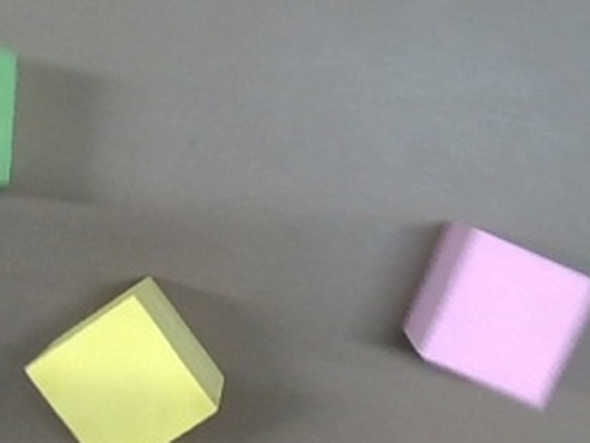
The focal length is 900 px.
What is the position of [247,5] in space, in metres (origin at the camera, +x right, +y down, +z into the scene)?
(-0.022, -0.101, 0.436)

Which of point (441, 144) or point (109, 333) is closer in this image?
point (109, 333)

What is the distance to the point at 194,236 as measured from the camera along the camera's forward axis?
0.445 meters

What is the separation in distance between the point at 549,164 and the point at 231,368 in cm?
18.7

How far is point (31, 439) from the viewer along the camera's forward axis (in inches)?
17.78

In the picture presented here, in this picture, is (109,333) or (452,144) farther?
(452,144)

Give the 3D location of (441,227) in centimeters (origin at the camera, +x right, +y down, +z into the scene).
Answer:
(7.2, 0.4, 44.5)

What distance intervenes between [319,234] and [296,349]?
0.059 meters

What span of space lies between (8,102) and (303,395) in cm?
20.2

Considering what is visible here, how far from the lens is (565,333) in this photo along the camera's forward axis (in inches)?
15.41

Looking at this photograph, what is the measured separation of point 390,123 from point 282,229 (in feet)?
0.241

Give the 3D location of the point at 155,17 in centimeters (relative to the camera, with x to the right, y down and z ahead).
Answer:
(-6.6, -9.6, 43.7)

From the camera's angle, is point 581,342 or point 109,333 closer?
point 109,333

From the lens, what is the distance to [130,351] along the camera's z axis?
1.274ft

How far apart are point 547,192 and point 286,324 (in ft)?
0.473

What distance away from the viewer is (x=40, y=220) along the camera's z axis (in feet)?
1.456

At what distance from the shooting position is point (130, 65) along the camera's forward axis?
0.438 metres

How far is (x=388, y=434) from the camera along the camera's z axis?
17.82 inches

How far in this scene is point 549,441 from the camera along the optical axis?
1.488 feet

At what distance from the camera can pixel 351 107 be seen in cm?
44.0

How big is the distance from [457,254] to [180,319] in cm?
14.2
